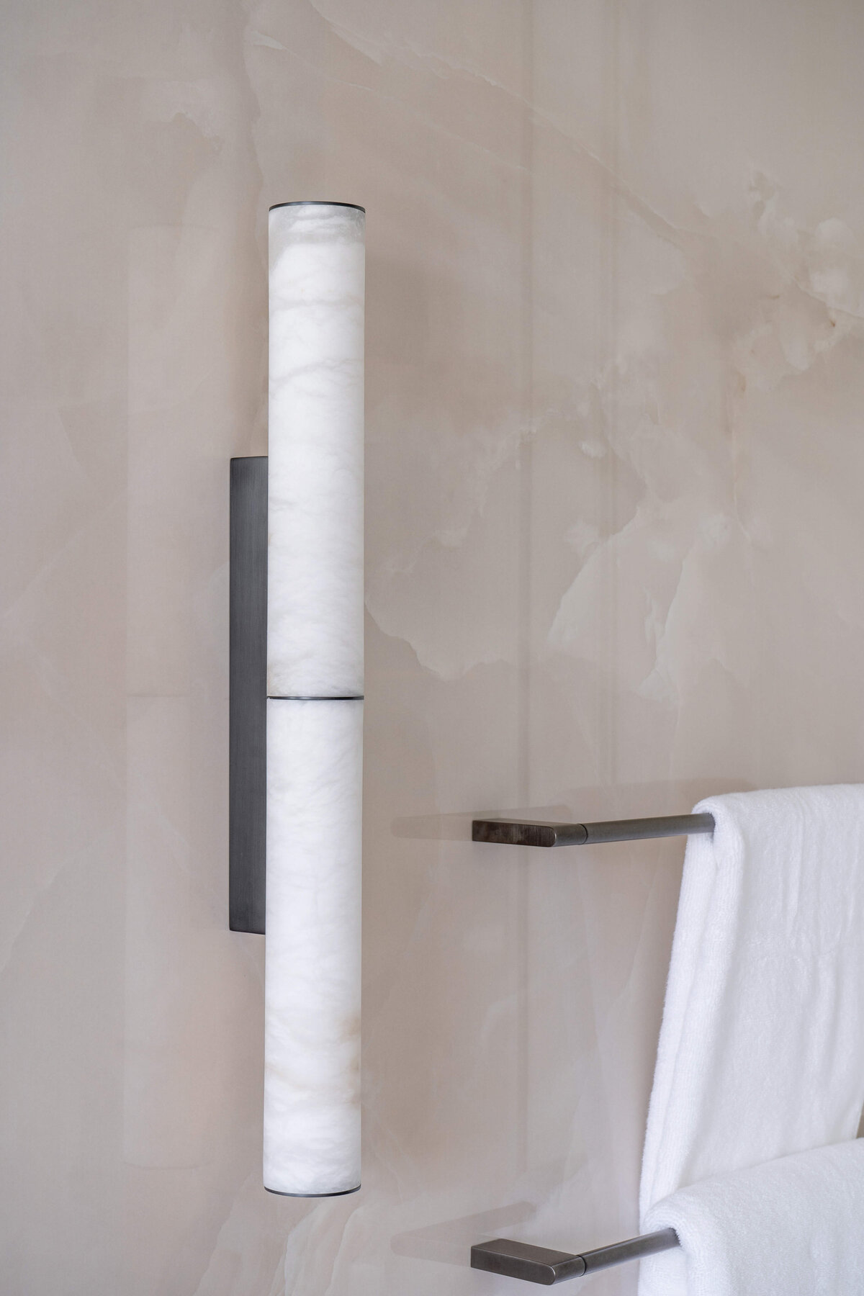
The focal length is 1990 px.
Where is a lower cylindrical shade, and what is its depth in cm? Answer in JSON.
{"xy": [311, 947], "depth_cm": 123.1}
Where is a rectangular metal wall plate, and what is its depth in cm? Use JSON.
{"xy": [248, 700], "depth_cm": 131.2}
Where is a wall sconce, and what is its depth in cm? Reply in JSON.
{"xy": [307, 693], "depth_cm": 123.6}
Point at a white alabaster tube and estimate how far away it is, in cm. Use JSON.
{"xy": [317, 451], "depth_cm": 123.8}
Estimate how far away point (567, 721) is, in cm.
155.8
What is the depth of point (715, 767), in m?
1.69
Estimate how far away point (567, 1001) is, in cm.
154.8
